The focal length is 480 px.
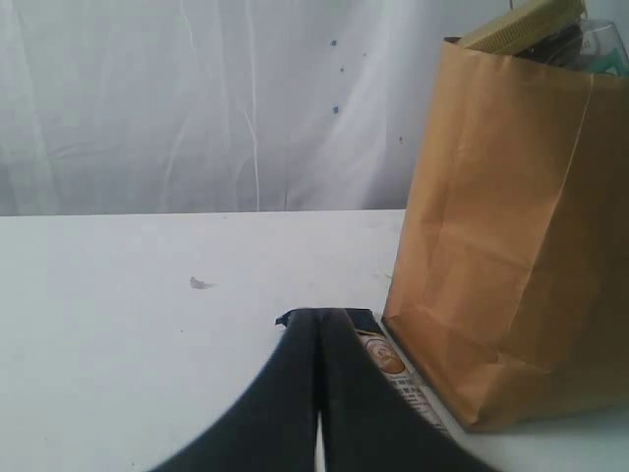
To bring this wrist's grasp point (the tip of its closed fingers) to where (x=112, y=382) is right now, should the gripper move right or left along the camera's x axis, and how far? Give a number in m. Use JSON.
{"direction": "left", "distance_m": 0.150}

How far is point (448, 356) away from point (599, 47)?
0.765 ft

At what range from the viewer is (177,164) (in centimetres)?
69.2

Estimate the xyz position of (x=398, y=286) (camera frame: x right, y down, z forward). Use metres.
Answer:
(0.073, 0.062, 0.413)

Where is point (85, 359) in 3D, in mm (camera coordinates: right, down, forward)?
(-175, 112, 378)

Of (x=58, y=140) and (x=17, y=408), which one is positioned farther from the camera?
(x=58, y=140)

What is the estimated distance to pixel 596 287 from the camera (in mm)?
305

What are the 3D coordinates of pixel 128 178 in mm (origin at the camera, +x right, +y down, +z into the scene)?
(-260, -50, 686)

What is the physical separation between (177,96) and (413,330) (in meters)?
0.44

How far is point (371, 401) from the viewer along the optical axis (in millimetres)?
77

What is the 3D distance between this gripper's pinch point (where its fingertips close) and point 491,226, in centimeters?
22.2

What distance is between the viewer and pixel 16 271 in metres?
0.47

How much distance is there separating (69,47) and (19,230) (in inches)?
8.89

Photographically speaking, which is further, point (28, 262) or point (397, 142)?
point (397, 142)

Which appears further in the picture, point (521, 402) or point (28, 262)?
point (28, 262)

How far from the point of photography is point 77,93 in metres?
0.62

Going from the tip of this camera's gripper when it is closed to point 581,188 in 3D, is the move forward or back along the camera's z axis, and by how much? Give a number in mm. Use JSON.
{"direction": "forward", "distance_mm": 156}

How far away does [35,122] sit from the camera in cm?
62.1

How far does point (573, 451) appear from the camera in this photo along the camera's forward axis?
1.191 feet

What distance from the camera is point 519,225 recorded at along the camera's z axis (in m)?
0.30

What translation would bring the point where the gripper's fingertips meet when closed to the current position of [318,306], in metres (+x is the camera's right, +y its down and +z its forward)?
(0.005, 0.062, 0.371)

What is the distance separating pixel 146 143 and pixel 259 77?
0.589 feet

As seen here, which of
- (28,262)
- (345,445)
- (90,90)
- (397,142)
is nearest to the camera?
(345,445)

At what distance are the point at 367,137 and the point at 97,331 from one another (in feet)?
1.55

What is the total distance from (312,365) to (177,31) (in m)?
0.60

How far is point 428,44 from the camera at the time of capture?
0.68 m

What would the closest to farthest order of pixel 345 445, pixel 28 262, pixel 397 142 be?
pixel 345 445
pixel 28 262
pixel 397 142
